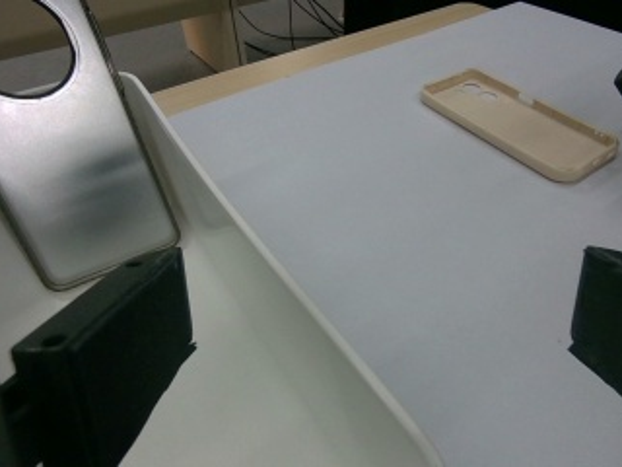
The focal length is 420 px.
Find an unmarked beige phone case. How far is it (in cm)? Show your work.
Pixel: (537, 135)
Edge pixels: (431, 84), (600, 166)
Apparent size = √((600 − 431)² + (166 − 84)²) = 188 px
Physical size ≈ 17.2 cm
Distance from the camera = focal length × physical size ÷ apparent size = 420 × 17.2 ÷ 188 = 38.4 cm
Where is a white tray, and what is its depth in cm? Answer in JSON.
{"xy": [275, 401], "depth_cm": 20.4}
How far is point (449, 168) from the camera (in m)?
0.335
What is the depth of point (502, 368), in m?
0.215
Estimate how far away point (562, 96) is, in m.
0.416
